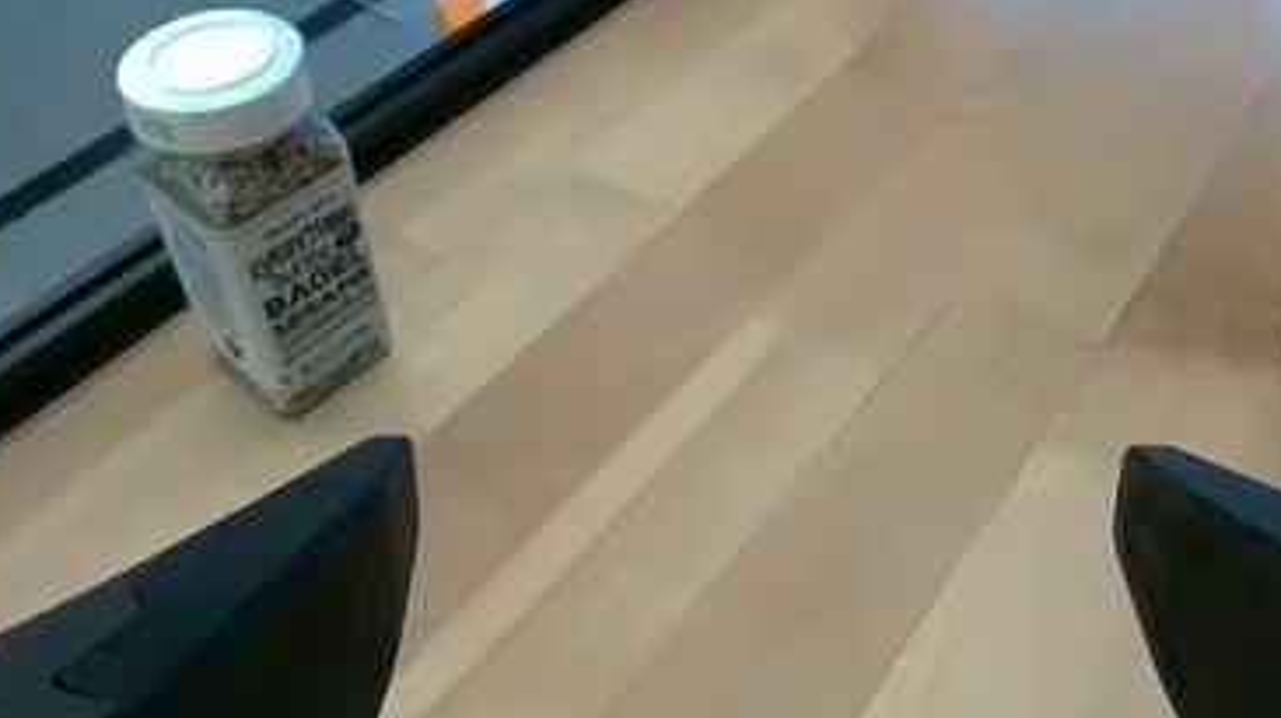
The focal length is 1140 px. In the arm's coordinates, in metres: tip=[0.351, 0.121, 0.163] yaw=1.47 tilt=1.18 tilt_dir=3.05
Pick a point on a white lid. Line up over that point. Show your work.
White lid: pixel (215, 71)
Where the gripper would land: below the picture
Error right in the picture ≈ -0.112 m
Error up in the picture ≈ 0.167 m
Picture right, in the arm's axes = (cos(yaw), sin(yaw)) = (cos(1.47), sin(1.47)) = (0.101, 0.995)
Picture up, in the arm's axes = (-sin(yaw), cos(yaw)) = (-0.995, 0.101)
Move = error right × picture right + error up × picture up = -0.112 × (0.101, 0.995) + 0.167 × (-0.995, 0.101) = (-0.177, -0.095) m
New position = tip + move = (0.351, 0.121) + (-0.177, -0.095) = (0.174, 0.026) m
Length of the move = √((-0.177)² + (-0.095)²) = 0.201 m
Lined up to begin with (within 0.02 m)? 0.201 ≥ 0.02, so no
